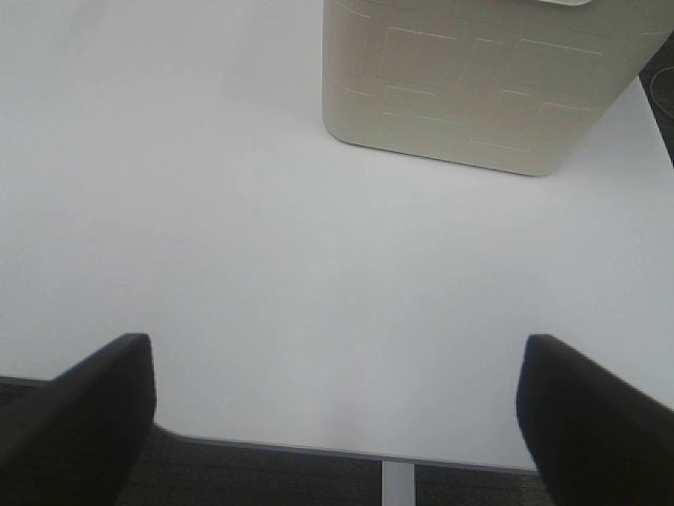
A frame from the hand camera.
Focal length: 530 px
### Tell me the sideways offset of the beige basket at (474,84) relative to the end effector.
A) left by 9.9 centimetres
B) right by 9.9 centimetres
B

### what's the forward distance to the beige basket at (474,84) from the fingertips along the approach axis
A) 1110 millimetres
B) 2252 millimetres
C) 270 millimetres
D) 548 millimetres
C

